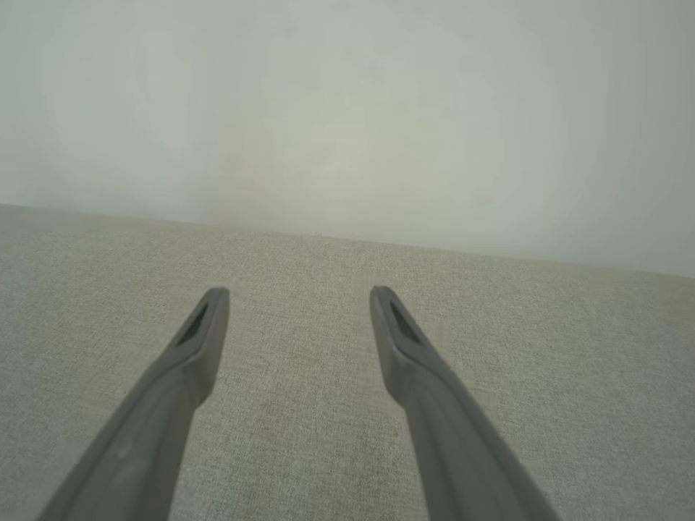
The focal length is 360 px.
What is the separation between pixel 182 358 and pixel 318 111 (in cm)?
40.1

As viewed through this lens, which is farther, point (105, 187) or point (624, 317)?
point (105, 187)

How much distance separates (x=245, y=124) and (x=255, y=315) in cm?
28.9

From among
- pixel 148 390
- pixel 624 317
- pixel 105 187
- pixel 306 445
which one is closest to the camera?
pixel 148 390

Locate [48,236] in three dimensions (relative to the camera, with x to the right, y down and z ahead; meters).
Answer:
(-0.307, -0.025, 0.331)

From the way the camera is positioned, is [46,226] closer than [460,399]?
No

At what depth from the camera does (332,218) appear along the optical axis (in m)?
0.507

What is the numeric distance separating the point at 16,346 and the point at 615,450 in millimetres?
370

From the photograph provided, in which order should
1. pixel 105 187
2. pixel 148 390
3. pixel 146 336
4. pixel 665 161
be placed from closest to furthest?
pixel 148 390, pixel 146 336, pixel 665 161, pixel 105 187

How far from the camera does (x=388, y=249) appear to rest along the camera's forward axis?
35.6cm

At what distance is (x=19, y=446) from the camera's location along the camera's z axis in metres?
0.167

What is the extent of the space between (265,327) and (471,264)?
200 mm

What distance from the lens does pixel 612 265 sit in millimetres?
492

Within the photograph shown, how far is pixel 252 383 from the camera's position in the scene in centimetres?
21.1

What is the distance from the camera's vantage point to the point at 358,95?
1.340 ft

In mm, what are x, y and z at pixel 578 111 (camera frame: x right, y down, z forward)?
(243, -157, 394)

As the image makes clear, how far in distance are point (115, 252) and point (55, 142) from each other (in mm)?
334

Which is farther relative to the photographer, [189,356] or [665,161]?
[665,161]

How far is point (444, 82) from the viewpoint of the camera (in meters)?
0.391

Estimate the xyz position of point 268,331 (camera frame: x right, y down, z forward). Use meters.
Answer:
(-0.055, 0.050, 0.245)

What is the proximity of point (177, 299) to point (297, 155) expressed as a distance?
26.5 cm

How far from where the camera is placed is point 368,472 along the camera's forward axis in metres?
0.178

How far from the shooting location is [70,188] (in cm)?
53.3
